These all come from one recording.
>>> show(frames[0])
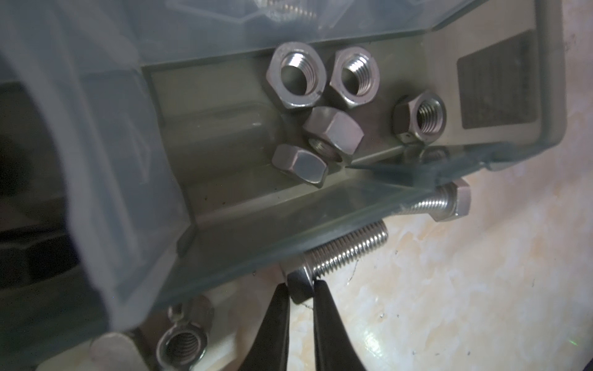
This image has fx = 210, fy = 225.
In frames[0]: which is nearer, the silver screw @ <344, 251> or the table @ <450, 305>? silver screw
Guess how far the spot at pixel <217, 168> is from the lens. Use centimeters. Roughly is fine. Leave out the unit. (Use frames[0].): 9
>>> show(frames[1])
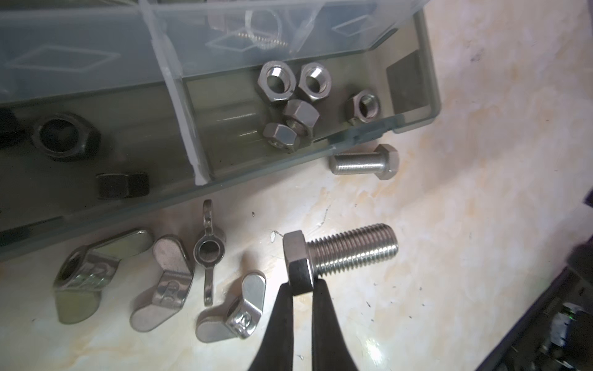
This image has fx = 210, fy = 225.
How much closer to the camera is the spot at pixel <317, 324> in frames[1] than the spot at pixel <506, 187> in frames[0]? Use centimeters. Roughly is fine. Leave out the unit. 8
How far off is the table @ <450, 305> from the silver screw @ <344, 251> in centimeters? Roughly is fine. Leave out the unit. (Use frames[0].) 11
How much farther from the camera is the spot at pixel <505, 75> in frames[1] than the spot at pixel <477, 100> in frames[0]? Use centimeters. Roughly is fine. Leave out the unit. 14
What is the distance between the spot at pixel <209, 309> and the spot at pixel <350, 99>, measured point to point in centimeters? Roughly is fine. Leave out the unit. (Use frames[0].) 11
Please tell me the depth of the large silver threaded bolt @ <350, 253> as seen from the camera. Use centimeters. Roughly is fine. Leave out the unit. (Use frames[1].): 9
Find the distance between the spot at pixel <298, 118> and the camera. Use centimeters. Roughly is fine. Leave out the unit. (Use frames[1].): 13
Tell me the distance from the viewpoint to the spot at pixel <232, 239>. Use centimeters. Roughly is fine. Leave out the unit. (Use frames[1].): 14
